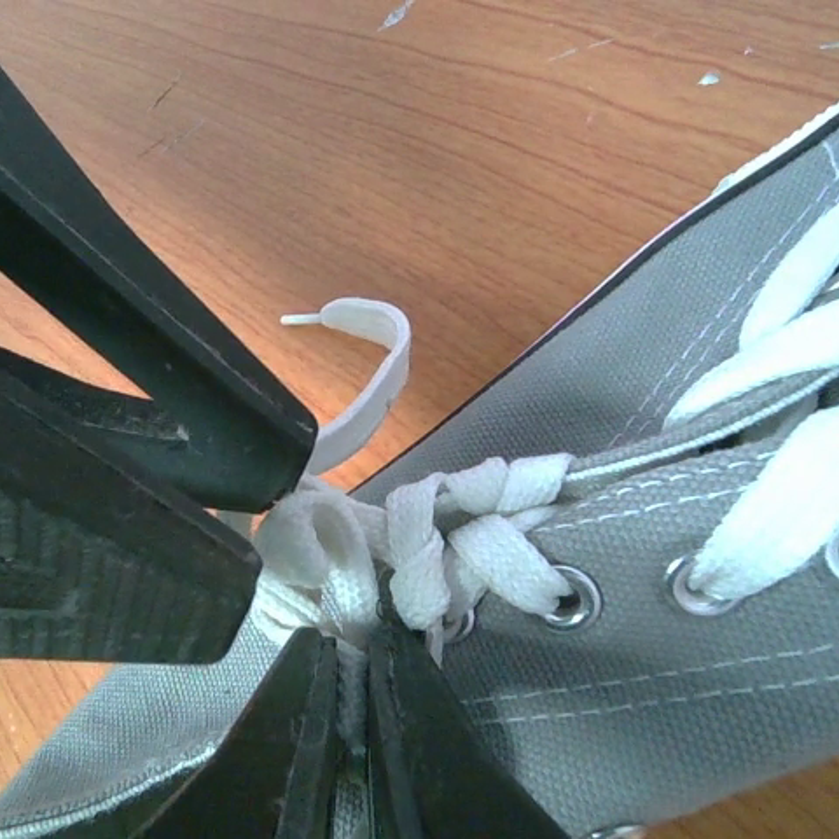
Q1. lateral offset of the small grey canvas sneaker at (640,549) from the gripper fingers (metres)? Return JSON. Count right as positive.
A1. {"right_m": 0.033}

